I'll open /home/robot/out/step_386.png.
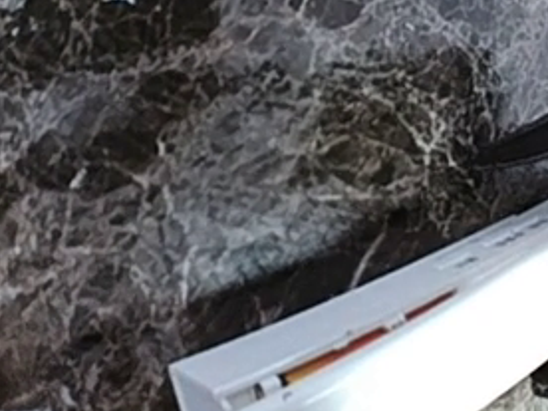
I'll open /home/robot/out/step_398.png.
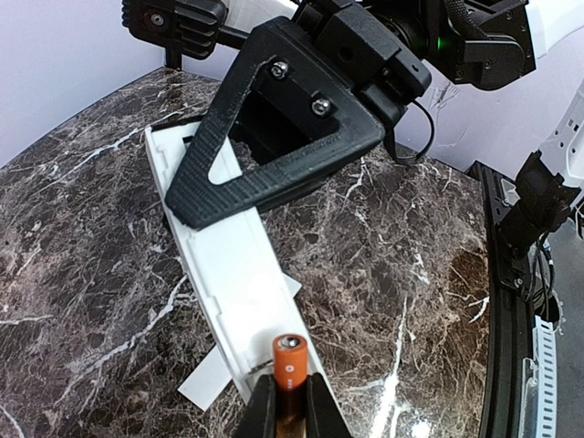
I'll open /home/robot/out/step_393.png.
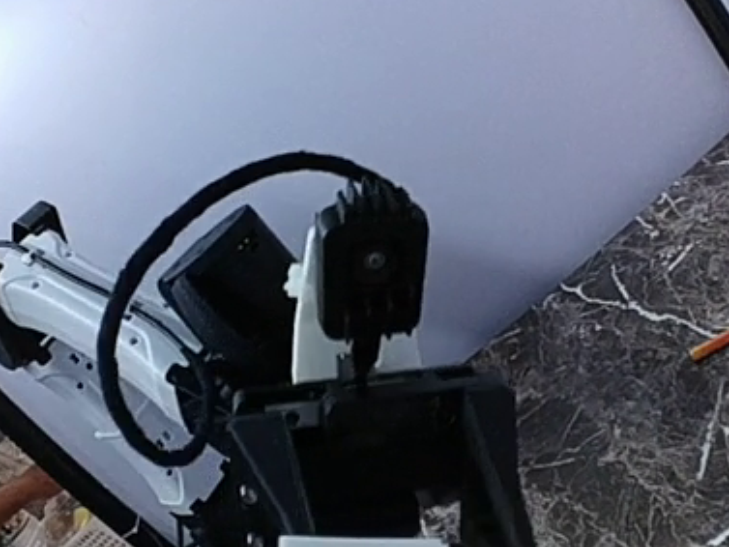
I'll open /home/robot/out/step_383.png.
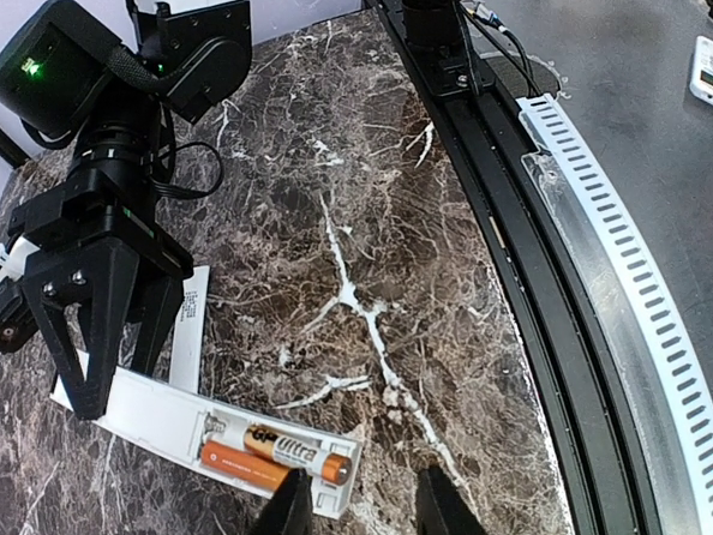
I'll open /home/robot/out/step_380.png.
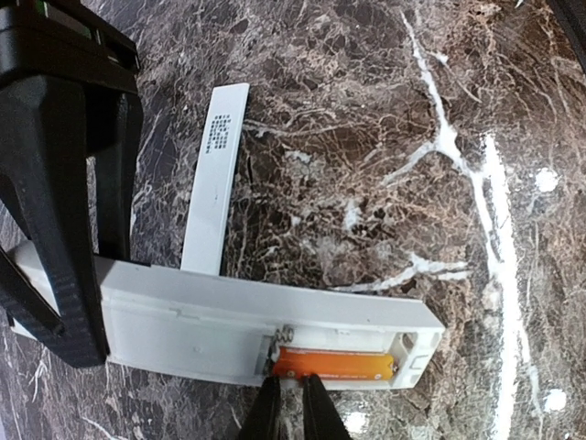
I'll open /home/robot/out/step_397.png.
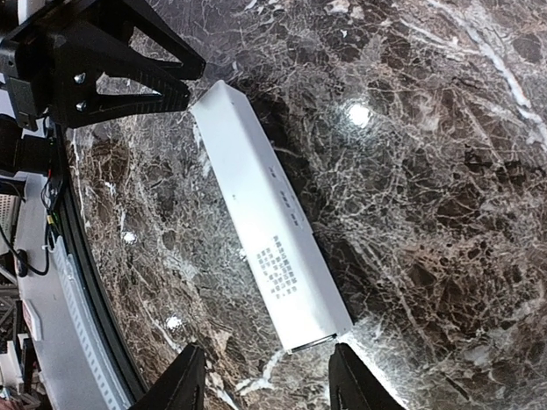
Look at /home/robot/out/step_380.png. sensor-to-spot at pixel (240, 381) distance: 3 inches.
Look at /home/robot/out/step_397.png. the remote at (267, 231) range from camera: 5 inches.
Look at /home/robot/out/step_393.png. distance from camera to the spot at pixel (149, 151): 28 inches.
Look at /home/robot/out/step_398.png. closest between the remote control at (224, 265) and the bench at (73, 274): The remote control.
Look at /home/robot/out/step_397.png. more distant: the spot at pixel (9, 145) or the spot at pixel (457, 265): The spot at pixel (9, 145).
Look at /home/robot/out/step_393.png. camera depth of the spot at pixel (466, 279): 30 inches.
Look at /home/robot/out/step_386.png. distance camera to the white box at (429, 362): 5 inches.
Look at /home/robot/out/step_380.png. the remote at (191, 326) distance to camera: 3 inches.
